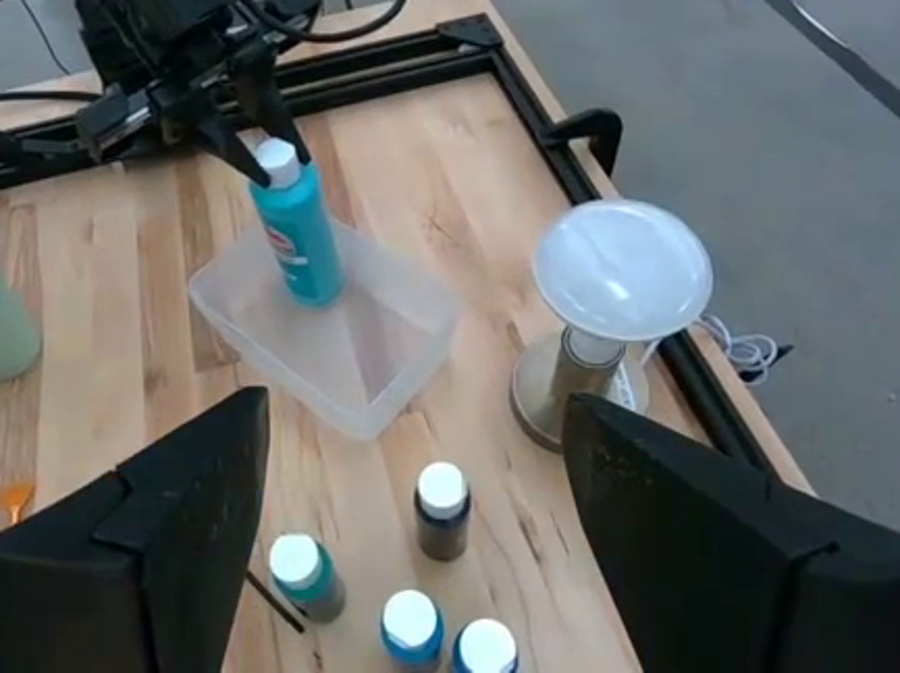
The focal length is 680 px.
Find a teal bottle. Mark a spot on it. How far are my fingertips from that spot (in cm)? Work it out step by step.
Where the fingertips would meet: pixel (423, 416), depth ≈ 10.9 cm
Teal bottle: pixel (294, 233), depth ≈ 48.4 cm
Forward = object depth - fingertip depth = 48.4 - 10.9 = 37.5 cm
Right of the fingertips ≈ -5.6 cm
Down from the fingertips ≈ -6.8 cm
Straight-line distance = √(forward² + right² + down²) = √(37.5² + (-5.6)² + (-6.8)²) = 38.5 cm
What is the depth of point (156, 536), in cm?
6.2
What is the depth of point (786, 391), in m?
1.401
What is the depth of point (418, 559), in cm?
45.2
